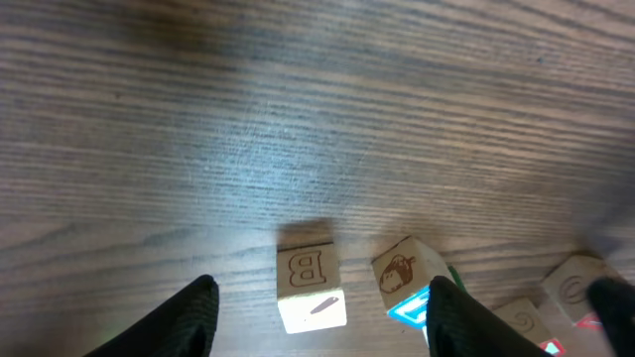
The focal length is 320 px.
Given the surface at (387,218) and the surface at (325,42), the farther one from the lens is the surface at (387,218).
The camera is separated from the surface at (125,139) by 12.0 cm.
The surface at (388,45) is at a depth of 11.0 cm.
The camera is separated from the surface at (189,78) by 10.9 cm.
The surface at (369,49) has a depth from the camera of 11.0 cm.
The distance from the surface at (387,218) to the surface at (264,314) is 10.2 cm.
